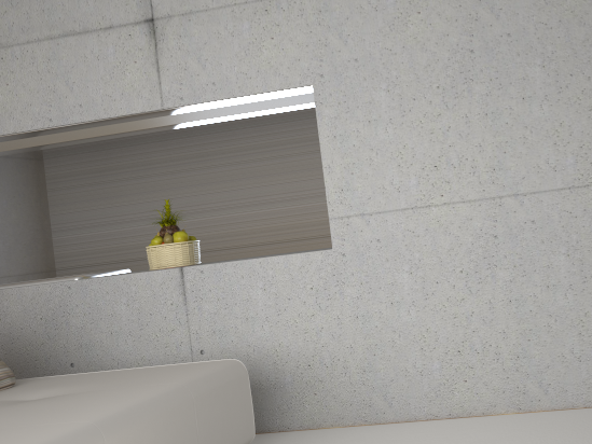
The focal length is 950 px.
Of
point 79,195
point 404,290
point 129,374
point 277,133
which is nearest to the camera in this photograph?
point 129,374

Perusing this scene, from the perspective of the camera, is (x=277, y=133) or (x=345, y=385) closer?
(x=345, y=385)

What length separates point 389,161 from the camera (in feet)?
17.6

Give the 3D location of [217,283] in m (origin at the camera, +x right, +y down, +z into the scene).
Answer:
(-0.46, 0.36, 5.69)

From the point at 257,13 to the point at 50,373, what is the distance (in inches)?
99.9

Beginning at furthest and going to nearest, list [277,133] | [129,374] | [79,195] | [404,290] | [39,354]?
[79,195] > [277,133] > [39,354] > [404,290] > [129,374]

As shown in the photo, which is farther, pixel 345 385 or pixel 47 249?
pixel 47 249

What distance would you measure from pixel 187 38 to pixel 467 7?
168 cm

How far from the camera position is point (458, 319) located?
5247 mm

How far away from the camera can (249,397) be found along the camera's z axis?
495cm

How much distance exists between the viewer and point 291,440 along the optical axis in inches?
209

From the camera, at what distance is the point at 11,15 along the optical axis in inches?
240

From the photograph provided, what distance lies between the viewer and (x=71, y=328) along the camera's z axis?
6.00 metres

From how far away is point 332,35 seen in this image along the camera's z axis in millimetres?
5446

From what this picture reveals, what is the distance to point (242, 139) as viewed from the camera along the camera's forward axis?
10.0m

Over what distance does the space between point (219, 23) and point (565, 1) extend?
2.01m

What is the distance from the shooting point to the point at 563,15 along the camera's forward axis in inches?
198

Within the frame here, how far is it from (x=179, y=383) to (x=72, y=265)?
6.56 meters

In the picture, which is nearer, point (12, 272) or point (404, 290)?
point (404, 290)

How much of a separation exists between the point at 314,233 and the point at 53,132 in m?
4.04

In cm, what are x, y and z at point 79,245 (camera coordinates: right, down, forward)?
(-233, 25, 1063)

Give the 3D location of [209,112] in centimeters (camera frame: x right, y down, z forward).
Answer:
(-54, -70, 611)

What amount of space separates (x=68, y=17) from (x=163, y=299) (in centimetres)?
182
